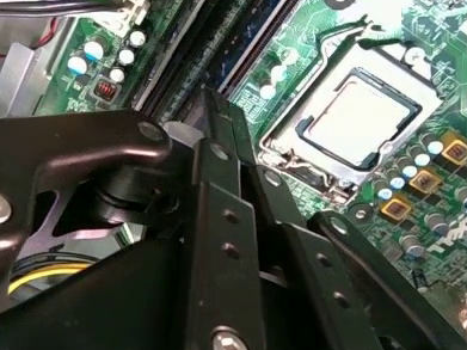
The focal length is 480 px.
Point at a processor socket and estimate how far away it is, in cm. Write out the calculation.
Position in the image: (366, 100)
Opposite edges: (312, 185), (398, 45)
Apparent span = √((398 − 312)² + (185 − 45)²) = 164 px
True span ≈ 7.1 cm
Depth = focal length × true span ÷ apparent span = 480 × 7.1 ÷ 164 = 20.8 cm
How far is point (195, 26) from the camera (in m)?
0.18
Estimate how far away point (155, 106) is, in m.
0.20
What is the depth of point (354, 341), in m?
0.08
